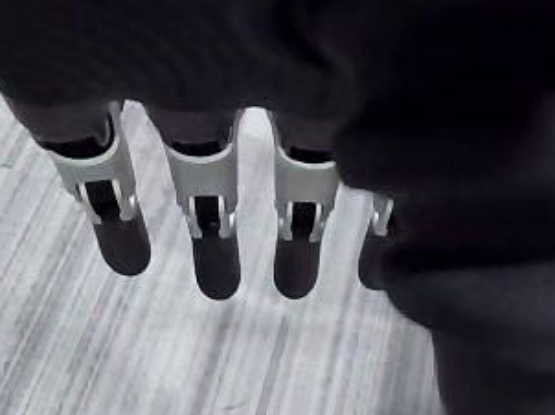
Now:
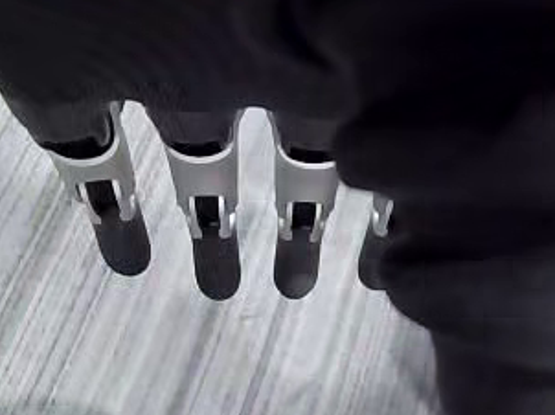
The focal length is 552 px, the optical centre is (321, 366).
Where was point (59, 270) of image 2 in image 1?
[46, 376]
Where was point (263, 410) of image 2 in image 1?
out of view
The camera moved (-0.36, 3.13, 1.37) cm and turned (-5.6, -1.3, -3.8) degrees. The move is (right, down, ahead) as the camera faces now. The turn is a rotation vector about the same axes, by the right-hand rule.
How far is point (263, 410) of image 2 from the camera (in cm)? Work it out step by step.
Same point in image 1: out of view, so can't triangulate
Depth by eye ~ 56.0 cm
